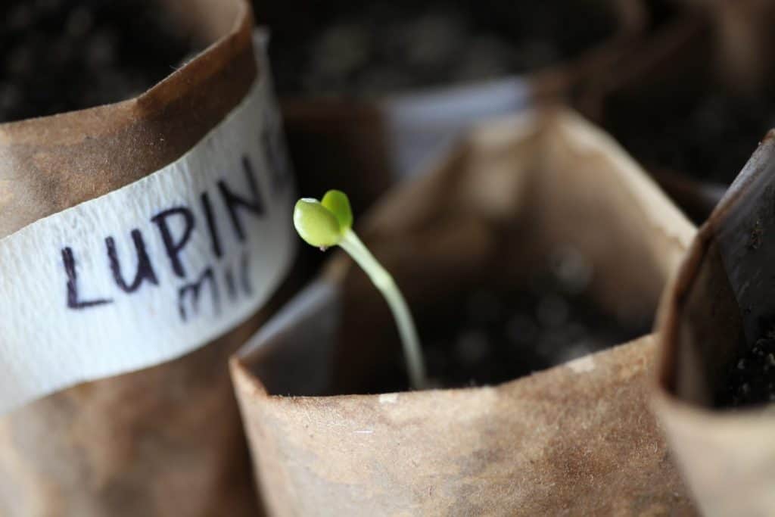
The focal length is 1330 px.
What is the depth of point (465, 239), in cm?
19.8
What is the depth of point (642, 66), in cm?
20.7
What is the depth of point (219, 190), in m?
0.165
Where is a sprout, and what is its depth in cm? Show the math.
Pixel: (341, 233)
Edges: (309, 197), (424, 385)
Size in pixels = √((424 - 309)² + (385 - 197)²) = 220 px
Real size ≈ 2.6 cm
Distance from the camera = focal length × real size / size in pixels = 1330 × 2.6 / 220 = 15.7 cm
